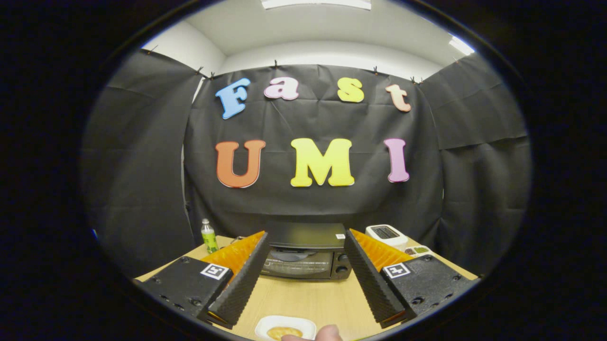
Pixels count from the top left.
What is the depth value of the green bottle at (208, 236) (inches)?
~19.4 in.
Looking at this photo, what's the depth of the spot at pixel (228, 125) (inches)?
~32.8 in.
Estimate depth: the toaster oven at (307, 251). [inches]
~15.4 in.
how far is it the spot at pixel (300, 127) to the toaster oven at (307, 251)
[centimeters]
~73.4 cm.
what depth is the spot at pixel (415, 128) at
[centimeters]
~83.2 cm.
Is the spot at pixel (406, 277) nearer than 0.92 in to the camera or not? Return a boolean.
False
